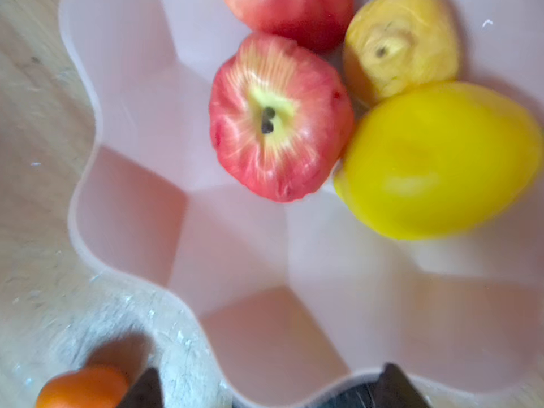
Which way, left or right, would the wrinkled red apple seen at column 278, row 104 travel in the picture if someone kicked it straight at the small wrinkled yellow fruit seen at column 402, row 53?

right

Scanning the picture left to right like English text, which would you reach first, the wrinkled red apple or the small wrinkled yellow fruit seen at column 402, row 53?

the wrinkled red apple

